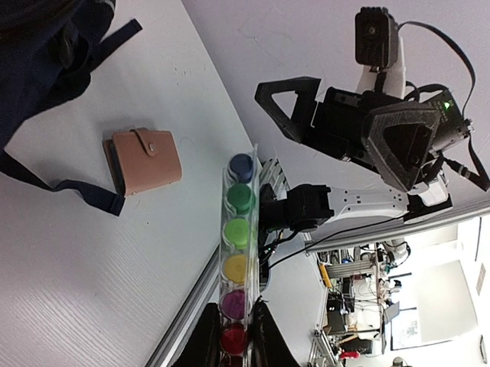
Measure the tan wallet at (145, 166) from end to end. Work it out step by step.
Physical size ≈ 7.9 cm
Edge pixels: (134, 129), (152, 188)
Size in pixels = √((152 - 134)² + (188 - 129)²) = 62 px
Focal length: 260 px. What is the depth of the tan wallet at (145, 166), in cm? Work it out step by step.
Distance = focal length × physical size / size in pixels = 260 × 7.9 / 62 = 33.1 cm
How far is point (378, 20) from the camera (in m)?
0.168
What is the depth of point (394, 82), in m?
0.193
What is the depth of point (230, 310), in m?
0.076
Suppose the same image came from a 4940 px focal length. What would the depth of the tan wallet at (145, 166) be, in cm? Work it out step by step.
Distance = focal length × physical size / size in pixels = 4940 × 7.9 / 62 = 629.5 cm
